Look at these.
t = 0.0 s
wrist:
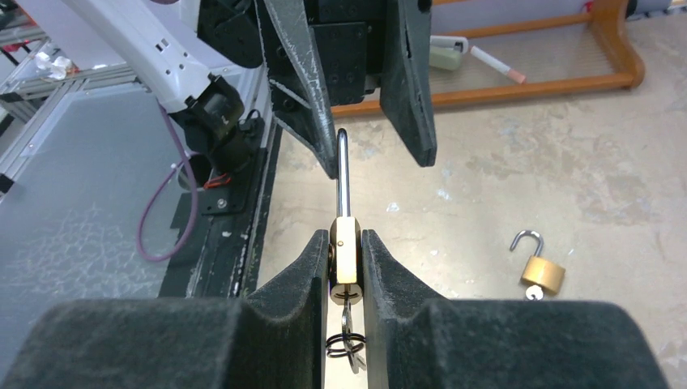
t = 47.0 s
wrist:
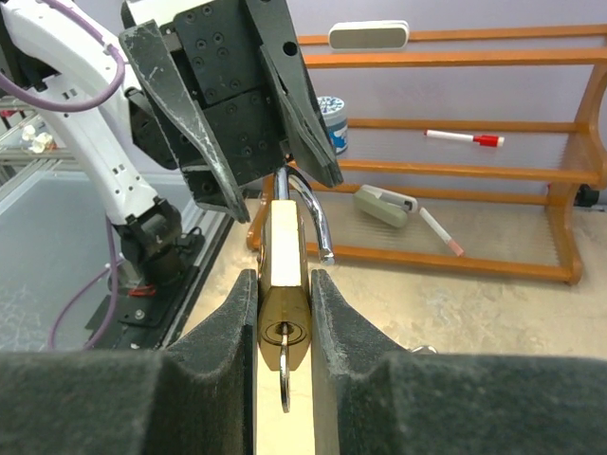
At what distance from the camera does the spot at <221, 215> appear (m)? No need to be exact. about 0.79 m
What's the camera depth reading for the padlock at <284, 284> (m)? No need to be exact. about 0.11 m
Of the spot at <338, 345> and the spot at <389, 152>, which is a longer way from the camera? the spot at <389, 152>
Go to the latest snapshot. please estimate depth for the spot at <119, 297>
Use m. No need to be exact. about 0.64 m
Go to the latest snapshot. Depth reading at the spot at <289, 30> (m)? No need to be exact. about 0.21 m
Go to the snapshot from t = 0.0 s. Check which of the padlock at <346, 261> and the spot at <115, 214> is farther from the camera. the spot at <115, 214>
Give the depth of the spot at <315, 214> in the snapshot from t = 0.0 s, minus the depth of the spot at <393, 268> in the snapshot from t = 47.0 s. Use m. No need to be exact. -0.15 m
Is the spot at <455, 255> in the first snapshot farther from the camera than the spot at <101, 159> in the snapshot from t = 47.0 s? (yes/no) no
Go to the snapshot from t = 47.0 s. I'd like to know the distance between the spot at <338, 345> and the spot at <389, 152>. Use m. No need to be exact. about 0.62 m
